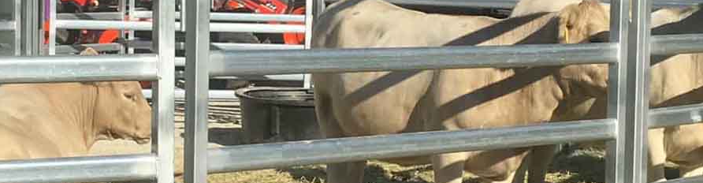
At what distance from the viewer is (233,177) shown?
8782mm

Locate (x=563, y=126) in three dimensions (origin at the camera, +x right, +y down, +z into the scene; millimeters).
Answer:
(639, 106, 4585)

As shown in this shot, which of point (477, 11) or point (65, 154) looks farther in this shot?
point (477, 11)

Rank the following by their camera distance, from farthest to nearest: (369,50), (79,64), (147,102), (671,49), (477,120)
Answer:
1. (147,102)
2. (477,120)
3. (671,49)
4. (369,50)
5. (79,64)

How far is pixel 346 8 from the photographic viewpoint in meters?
7.39

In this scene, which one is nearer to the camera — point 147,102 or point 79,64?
point 79,64

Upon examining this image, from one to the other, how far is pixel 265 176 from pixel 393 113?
2.62 m

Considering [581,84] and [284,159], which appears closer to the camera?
[284,159]

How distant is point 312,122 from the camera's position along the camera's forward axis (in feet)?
32.7

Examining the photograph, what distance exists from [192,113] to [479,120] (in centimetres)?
239

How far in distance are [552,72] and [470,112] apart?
347 mm

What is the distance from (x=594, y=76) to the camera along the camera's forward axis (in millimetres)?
5627

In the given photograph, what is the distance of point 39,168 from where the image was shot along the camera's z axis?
133 inches

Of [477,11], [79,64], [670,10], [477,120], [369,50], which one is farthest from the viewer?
[477,11]

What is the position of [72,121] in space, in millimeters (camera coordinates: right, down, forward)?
(-1478, 161, 7936)

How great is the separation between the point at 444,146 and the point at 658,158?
2167 mm

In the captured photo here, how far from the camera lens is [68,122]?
789cm

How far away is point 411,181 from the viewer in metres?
8.86

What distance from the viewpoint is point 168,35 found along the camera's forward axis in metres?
3.45

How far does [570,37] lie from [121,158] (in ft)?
8.16

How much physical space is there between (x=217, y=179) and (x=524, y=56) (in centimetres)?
449

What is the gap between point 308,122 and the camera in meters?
9.96

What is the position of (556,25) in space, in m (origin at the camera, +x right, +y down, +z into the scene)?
(0.78, -0.25, 5.77)
